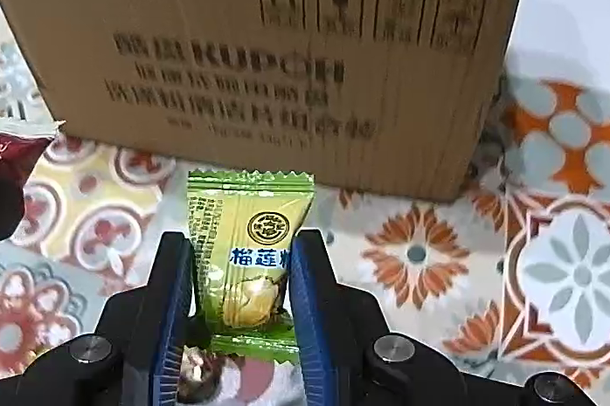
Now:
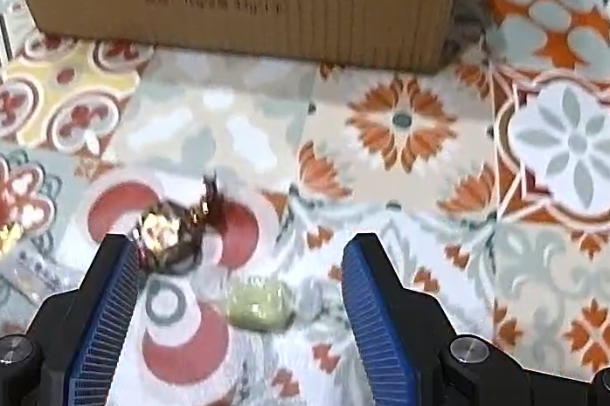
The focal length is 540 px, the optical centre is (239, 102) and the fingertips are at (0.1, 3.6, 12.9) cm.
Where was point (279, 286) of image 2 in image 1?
out of view
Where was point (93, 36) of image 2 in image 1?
[114, 142]
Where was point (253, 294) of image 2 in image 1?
out of view
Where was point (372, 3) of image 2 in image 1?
[397, 146]
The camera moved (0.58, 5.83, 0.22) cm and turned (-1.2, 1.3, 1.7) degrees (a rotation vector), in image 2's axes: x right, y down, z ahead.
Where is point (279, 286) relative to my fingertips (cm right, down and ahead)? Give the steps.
Match in image 1: out of view, so can't triangulate
Estimated depth ≈ 19.0 cm
Right of the camera ≈ 1.5 cm
Down from the camera ≈ 6.8 cm
From the fingertips = (right, down, depth) − fingertips = (1.5, 6.8, 19.0) − (0.1, 3.6, 12.9) = (1.4, 3.2, 6.1) cm
Would closing now pinch that exact spot? no
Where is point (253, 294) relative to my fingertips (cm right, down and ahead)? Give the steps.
Match in image 1: out of view, so can't triangulate
Estimated depth ≈ 19.0 cm
Right of the camera ≈ 0.5 cm
Down from the camera ≈ 7.1 cm
From the fingertips = (right, down, depth) − fingertips = (0.5, 7.1, 19.0) − (0.1, 3.6, 12.9) = (0.4, 3.5, 6.1) cm
Would closing now pinch that exact spot? no
